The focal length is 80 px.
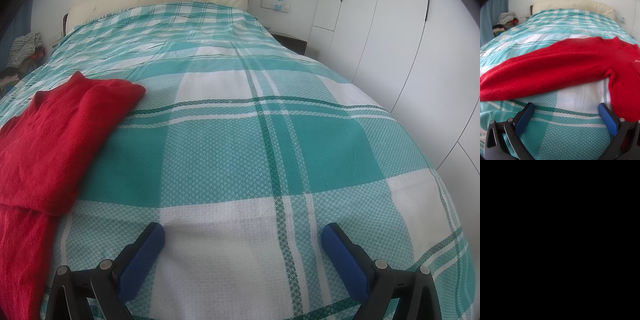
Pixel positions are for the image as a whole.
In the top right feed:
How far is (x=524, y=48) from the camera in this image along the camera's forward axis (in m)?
0.178

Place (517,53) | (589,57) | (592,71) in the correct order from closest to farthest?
(592,71), (589,57), (517,53)

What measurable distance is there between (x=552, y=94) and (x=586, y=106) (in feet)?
0.148

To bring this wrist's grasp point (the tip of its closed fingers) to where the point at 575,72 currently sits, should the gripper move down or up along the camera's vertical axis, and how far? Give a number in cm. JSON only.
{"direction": "up", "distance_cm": 4.8}

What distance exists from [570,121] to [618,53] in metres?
0.198

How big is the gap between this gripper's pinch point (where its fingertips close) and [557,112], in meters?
0.049

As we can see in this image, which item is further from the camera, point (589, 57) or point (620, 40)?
point (620, 40)

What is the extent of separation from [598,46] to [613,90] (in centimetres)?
11.8

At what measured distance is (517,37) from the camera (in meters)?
0.282

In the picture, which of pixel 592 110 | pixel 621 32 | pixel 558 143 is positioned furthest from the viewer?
pixel 621 32

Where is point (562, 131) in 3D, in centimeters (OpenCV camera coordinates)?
(0.2, 5.4, 6.6)

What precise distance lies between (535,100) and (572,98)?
0.048 metres

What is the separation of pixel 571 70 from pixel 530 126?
0.094m

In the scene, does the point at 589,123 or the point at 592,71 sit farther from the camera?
the point at 592,71

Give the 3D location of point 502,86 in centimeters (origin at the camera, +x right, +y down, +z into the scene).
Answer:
(-9.3, 0.9, 9.6)

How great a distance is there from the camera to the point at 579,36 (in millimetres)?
214

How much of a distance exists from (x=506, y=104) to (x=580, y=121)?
4.09 inches

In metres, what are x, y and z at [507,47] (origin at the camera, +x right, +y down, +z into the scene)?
(-0.191, -0.117, 0.209)

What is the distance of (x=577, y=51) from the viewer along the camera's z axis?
0.142 metres

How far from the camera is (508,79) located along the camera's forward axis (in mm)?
105

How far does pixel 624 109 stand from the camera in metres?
0.071

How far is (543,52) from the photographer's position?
0.144m

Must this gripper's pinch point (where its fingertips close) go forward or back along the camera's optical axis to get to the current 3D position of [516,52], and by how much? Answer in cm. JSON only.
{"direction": "forward", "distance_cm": 4.1}

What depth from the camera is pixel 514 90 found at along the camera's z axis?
3.66 inches

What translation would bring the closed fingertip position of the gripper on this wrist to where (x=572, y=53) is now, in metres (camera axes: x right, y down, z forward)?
(0.013, -0.086, 0.000)

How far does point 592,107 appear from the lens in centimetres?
8.5
